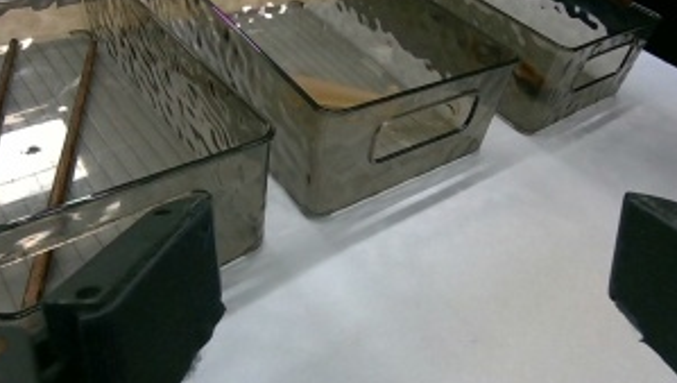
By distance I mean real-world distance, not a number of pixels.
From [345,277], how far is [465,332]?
67 millimetres

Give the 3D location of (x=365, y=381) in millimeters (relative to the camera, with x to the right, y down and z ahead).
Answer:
(12, 85, 219)

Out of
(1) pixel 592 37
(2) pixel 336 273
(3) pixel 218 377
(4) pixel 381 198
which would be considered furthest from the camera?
(1) pixel 592 37

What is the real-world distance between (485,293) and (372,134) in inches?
4.14

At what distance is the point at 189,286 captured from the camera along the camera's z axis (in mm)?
86

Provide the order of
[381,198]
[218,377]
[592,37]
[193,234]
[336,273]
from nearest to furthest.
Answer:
1. [193,234]
2. [218,377]
3. [336,273]
4. [381,198]
5. [592,37]

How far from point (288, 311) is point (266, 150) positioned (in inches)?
3.14

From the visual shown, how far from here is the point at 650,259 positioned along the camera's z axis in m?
0.081

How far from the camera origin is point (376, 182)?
0.297 metres

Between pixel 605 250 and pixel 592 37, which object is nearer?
pixel 605 250

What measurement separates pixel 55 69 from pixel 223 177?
22.2 cm

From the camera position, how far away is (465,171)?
336 mm

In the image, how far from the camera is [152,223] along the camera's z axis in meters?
0.086

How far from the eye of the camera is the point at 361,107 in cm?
24.1

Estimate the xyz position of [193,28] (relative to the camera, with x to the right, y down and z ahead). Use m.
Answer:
(-0.095, -0.108, 0.332)

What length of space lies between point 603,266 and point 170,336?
0.915 feet

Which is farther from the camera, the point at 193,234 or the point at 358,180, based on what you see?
the point at 358,180

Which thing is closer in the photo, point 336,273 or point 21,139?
point 336,273

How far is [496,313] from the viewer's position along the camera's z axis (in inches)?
9.95

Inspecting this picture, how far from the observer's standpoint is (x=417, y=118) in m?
0.369

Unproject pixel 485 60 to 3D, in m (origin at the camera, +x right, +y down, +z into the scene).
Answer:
(0.099, -0.089, 0.323)

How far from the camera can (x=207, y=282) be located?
0.094 m

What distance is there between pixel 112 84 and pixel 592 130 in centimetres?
37.2
